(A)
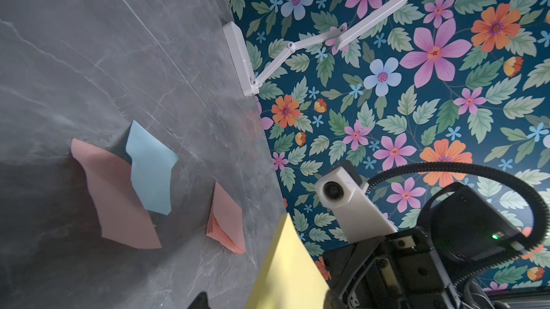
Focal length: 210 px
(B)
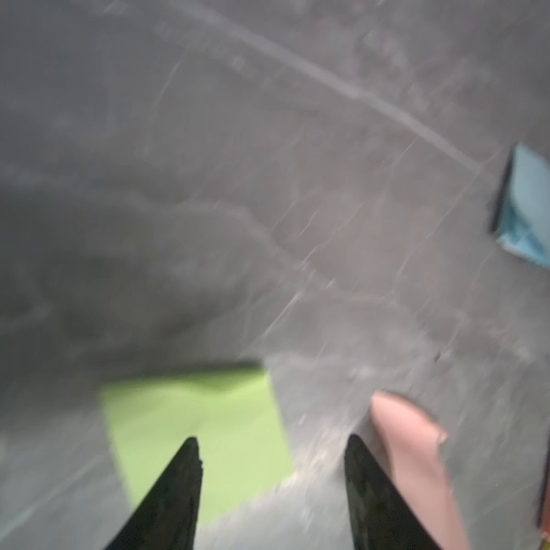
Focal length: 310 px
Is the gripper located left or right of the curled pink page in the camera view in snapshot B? left
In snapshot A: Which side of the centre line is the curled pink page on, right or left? left
